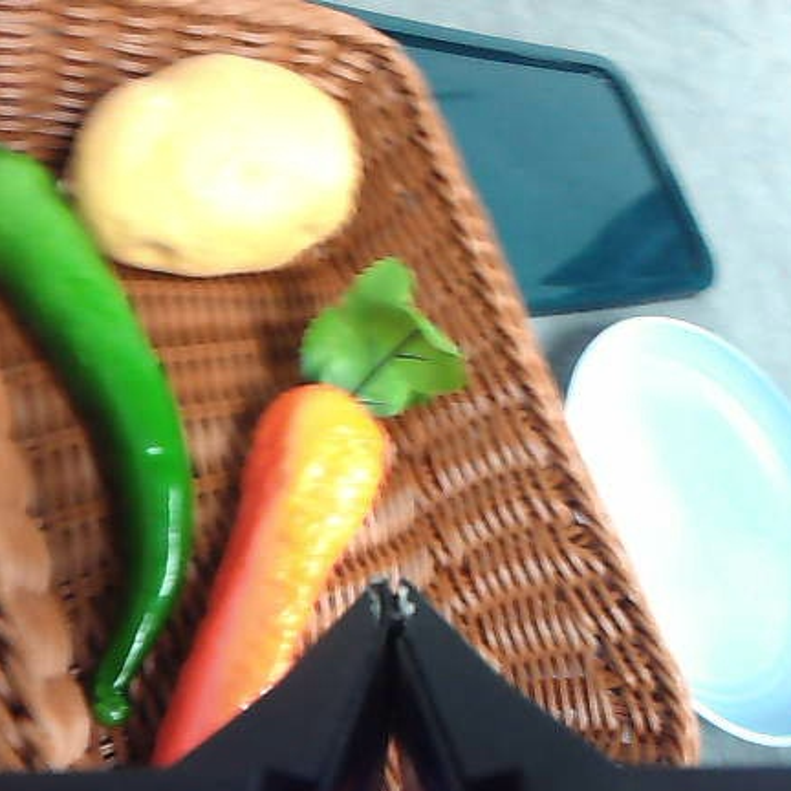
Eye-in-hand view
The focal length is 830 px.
The camera is separated from the yellowish potato at [216, 163] by 24 centimeters.
Getting the TCP in line with the yellowish potato at [216, 163] takes 5 centimeters to the left and 6 centimeters up.
Before approaching the long green pepper at [86, 348], the arm must first move 8 centimeters to the left and 2 centimeters up.
The forward distance from the fingertips along the gripper's axis to the long green pepper at [86, 348] is 10 centimeters.
The gap from the gripper tips to the brown wicker basket at [533, 487] is around 16 centimeters.
The along-axis distance from the fingertips to the orange-red carrot at [286, 530] works out to 9 centimeters.
